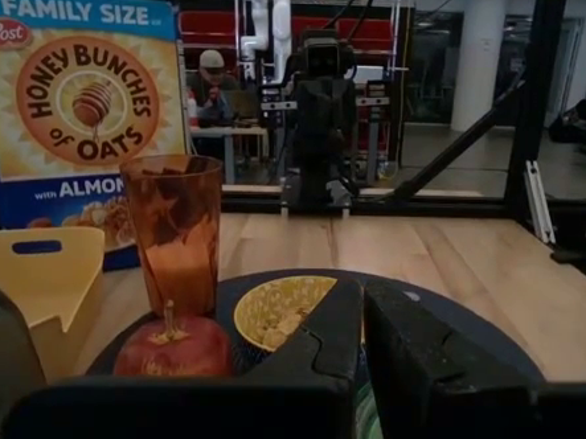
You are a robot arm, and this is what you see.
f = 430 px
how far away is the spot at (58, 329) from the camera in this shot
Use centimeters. 34.4cm
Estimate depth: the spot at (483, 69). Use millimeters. 5246mm
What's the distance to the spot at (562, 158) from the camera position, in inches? 192.1in
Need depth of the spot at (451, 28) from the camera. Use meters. 5.216m
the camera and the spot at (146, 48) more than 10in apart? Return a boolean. true
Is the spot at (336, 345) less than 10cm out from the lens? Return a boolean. true
